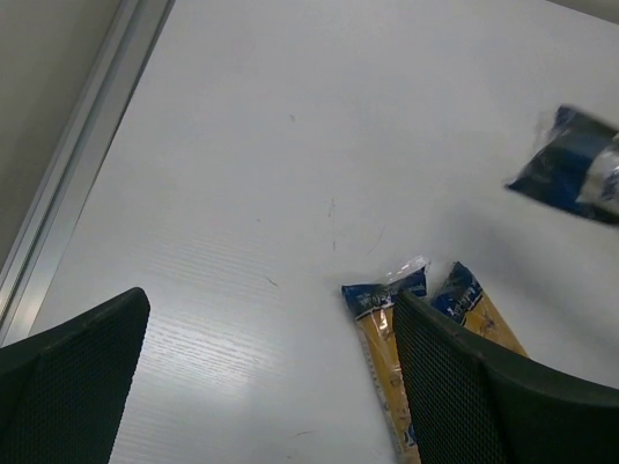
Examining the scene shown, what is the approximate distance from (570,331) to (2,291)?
51.3cm

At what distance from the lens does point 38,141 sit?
0.409m

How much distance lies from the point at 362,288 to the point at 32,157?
0.321 meters

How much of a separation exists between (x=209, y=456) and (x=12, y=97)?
13.24 inches

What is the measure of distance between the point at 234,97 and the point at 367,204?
0.170 metres

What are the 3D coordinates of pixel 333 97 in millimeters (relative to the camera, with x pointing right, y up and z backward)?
(25, 139, -478)

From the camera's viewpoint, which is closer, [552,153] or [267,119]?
[552,153]

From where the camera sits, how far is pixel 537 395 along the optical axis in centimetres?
6.7

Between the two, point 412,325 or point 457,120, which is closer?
point 412,325

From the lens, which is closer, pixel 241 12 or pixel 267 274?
pixel 267 274

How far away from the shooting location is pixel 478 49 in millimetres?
540

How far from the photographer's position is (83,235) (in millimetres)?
380

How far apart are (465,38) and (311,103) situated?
21.4cm

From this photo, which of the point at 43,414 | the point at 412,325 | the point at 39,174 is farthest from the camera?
the point at 39,174

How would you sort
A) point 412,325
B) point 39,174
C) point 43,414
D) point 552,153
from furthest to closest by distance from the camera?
point 39,174
point 552,153
point 412,325
point 43,414

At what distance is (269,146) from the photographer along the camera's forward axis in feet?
1.456

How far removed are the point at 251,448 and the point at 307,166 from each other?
0.840 ft

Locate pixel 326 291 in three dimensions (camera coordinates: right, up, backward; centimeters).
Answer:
(1.5, -5.3, -40.6)

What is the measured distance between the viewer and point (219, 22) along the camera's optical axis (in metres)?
0.483

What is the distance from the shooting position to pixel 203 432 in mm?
347

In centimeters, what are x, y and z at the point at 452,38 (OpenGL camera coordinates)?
(16.5, 22.3, -53.8)

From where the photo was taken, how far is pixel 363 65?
1.639 feet

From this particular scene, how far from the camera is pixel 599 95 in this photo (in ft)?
1.814
